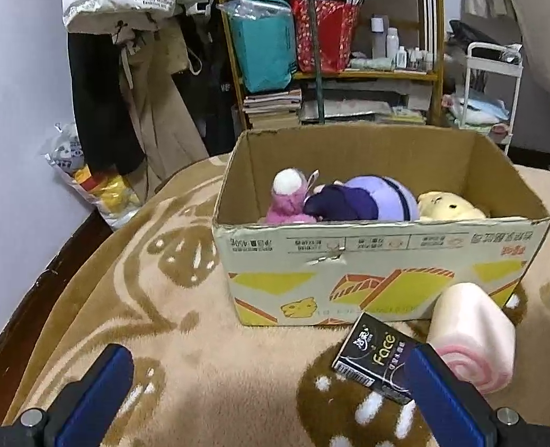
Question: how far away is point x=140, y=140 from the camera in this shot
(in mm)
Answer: About 989 mm.

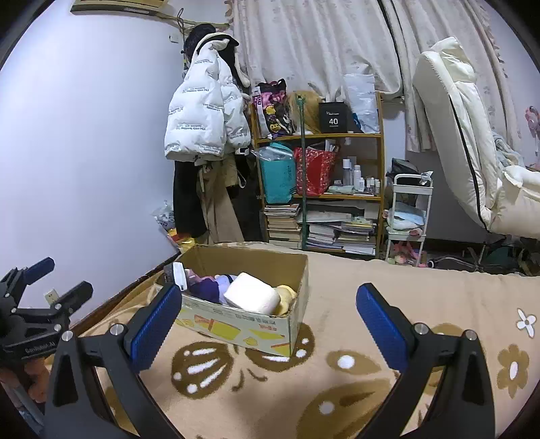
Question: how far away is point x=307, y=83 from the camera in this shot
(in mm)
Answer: About 1051 mm.

